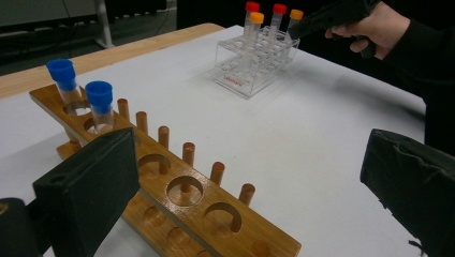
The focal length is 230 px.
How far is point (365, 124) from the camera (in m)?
0.388
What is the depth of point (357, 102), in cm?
44.2
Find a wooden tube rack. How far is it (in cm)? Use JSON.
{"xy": [196, 222], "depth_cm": 13.4}
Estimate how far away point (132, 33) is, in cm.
200.3
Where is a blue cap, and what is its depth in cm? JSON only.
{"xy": [99, 88], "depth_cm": 16.0}
